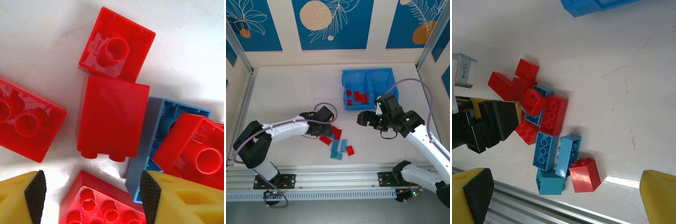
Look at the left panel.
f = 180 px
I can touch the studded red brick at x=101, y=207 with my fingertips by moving 0.5 cm to the right, 2.9 cm down and 0.5 cm forward.
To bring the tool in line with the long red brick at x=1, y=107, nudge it left.
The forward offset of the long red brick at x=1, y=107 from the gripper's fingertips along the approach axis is 1.5 cm.
